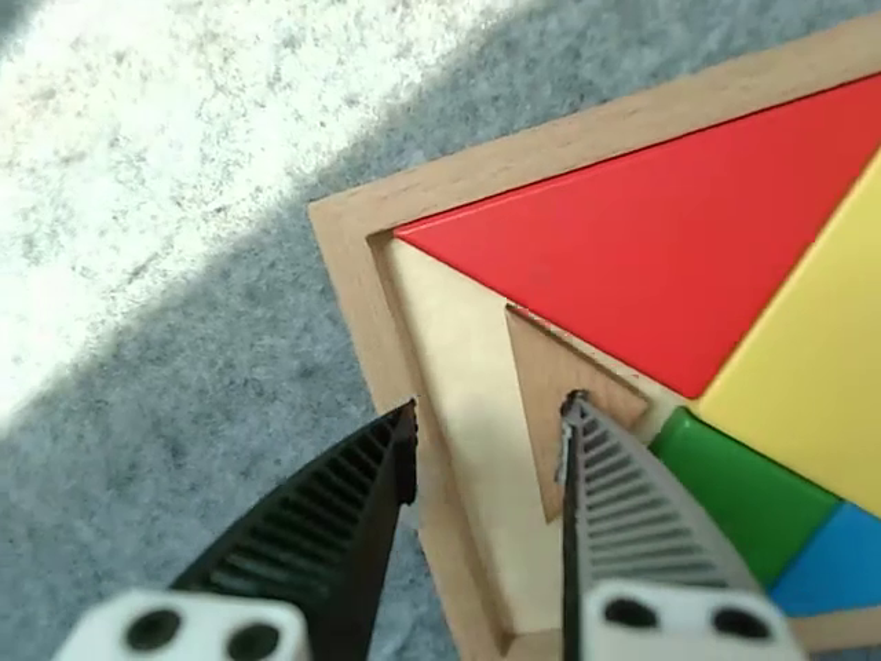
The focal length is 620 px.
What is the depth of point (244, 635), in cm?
7.3
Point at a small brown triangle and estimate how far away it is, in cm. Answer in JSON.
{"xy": [558, 386], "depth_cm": 12.4}
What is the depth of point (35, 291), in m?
0.13
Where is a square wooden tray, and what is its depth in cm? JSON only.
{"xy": [347, 248], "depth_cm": 12.0}
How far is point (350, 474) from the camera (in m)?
0.11
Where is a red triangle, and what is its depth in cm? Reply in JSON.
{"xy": [661, 262], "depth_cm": 11.0}
